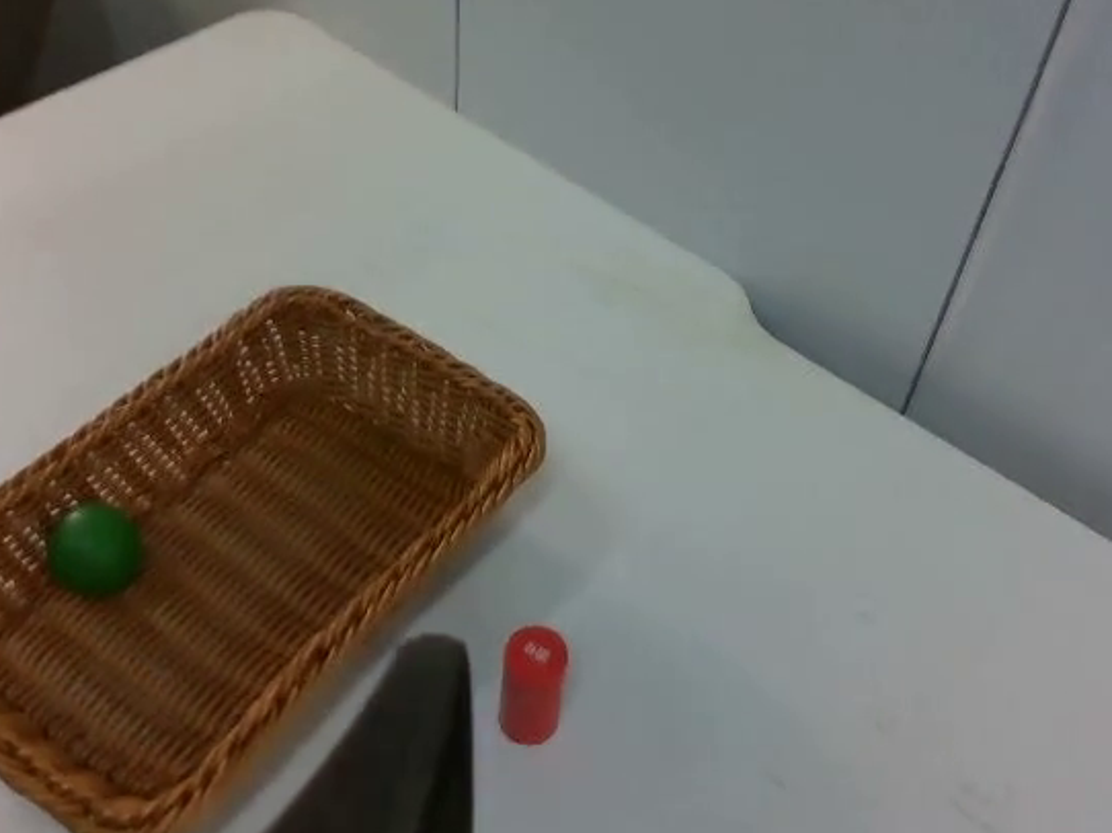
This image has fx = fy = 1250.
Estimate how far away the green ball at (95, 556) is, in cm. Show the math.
Real size: about 4.5 cm
Edges: (95, 503), (95, 596)
Apparent size = 596 - 503 = 93 px
Depth = focal length * real size / apparent size = 1250 * 4.5 / 93 = 60.5 cm
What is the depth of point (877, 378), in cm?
82.5
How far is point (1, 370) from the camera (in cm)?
75.7
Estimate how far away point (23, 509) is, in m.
0.621
